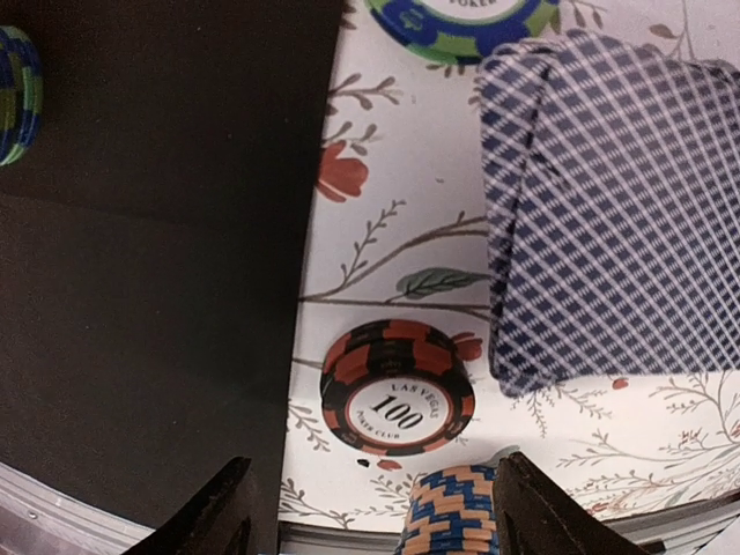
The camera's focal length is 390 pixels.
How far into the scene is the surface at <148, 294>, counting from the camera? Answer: Depth: 9.4 centimetres.
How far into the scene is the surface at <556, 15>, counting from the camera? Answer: Depth: 6.2 centimetres.
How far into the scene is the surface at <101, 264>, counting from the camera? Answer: Depth: 9.0 centimetres.
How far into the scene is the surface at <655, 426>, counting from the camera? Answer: Depth: 12.3 centimetres.
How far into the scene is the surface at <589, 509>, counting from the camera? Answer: Depth: 15.4 centimetres.
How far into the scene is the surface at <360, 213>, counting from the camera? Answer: Depth: 8.4 centimetres.
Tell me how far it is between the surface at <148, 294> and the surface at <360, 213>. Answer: It's about 6.1 centimetres.
